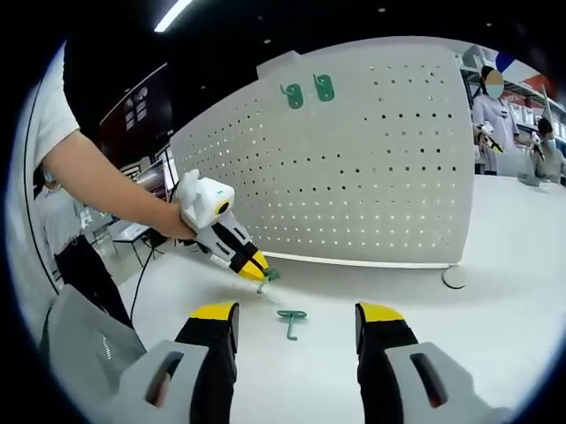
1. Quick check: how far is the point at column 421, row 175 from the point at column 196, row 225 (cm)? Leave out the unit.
33.1
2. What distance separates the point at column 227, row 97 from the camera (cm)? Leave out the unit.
31.2
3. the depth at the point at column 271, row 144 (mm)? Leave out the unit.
317
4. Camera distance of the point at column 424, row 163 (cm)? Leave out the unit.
21.4
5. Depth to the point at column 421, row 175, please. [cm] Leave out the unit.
22.2
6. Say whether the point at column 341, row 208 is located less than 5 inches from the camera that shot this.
no
